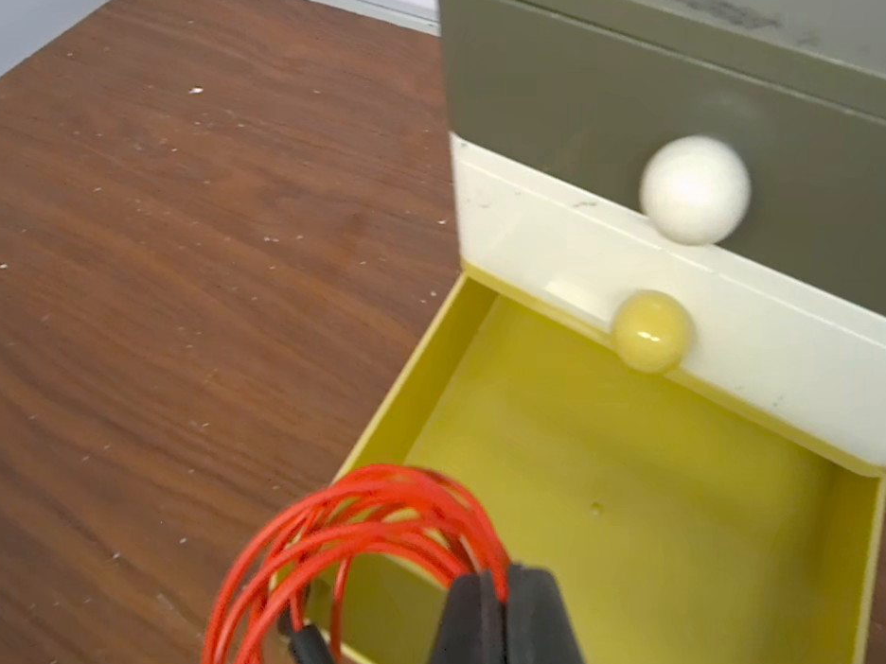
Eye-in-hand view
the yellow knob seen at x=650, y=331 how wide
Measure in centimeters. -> 2.8 centimeters
